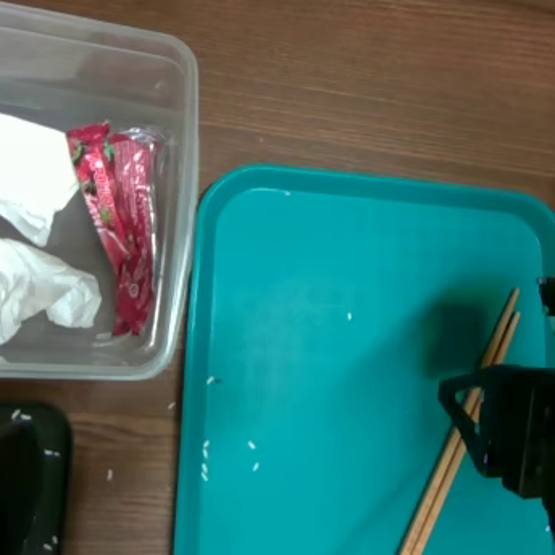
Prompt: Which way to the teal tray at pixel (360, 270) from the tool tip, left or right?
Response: For the teal tray at pixel (360, 270), it's right.

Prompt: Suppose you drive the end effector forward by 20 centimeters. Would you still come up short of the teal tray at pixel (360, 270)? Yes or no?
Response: Yes

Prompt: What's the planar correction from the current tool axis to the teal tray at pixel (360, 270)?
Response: It's 5.0 centimeters to the right and 10.6 centimeters down in the gripper's frame.

